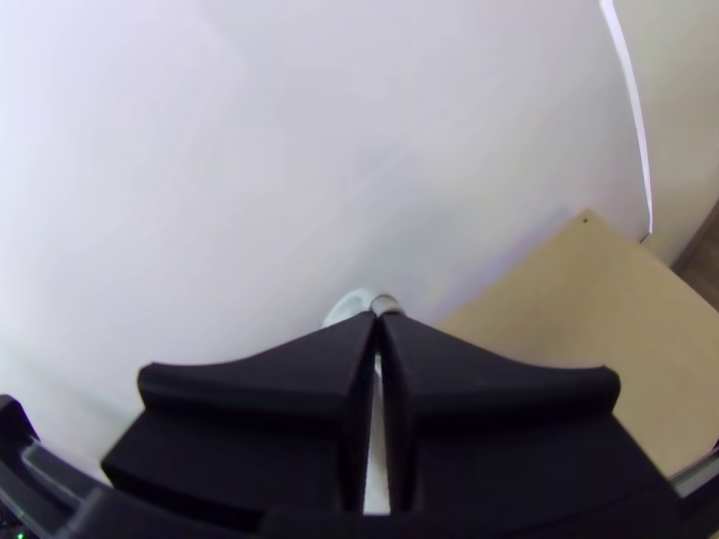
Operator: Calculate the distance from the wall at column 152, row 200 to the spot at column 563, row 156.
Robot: Going straight from the wall at column 152, row 200 to the spot at column 563, row 156 covers 642 mm.
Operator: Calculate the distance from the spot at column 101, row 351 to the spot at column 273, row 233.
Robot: Going straight from the spot at column 101, row 351 to the spot at column 273, row 233 covers 458 mm.
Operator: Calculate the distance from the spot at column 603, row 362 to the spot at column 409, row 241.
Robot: Going straight from the spot at column 603, row 362 to the spot at column 409, row 241 covers 327 mm.
